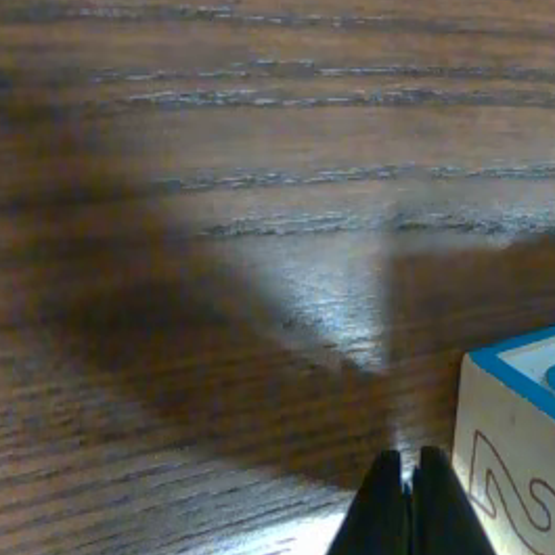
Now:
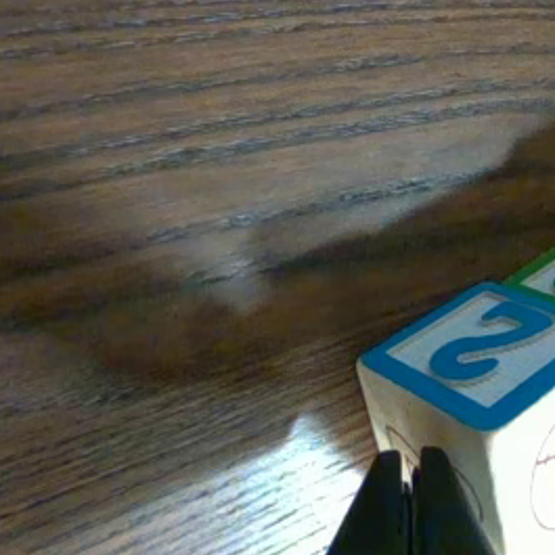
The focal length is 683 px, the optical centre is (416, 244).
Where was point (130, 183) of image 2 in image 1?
[365, 113]
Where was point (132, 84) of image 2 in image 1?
[390, 14]
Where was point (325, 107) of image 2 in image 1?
[544, 74]
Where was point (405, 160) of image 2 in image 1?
out of view
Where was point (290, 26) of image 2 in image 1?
out of view
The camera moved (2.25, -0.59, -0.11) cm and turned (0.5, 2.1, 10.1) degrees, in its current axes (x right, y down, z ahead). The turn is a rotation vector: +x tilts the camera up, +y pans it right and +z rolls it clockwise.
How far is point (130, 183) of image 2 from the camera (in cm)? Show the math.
Match in image 1: (365, 113)
Lens distortion: small
Corrected for the turn = (365, 113) rotated by (-0.5, -2.1, -10.1) degrees = (318, 132)
Disparity in x = 318 − 130 = 188 px
Pixels from centre = 318 − 416 = -98 px
Depth = (focal length × move right − pixels from centre × move ahead) / disparity = (683 × 2.25 − (-98) × (-0.11)) / 188 = (1536.75 − 10.78) / 188 = 1525.97 / 188 = 8.1 cm
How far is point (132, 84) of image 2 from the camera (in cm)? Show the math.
Match in image 1: (390, 14)
Lens distortion: small
Corrected for the turn = (390, 14) rotated by (-0.5, -2.1, -10.1) degrees = (326, 30)
Disparity in x = 326 − 132 = 194 px
Pixels from centre = 326 − 416 = -90 px
Depth = (focal length × move right − pixels from centre × move ahead) / disparity = (683 × 2.25 − (-90) × (-0.11)) / 194 = (1536.75 − 9.9) / 194 = 1526.85 / 194 = 7.9 cm
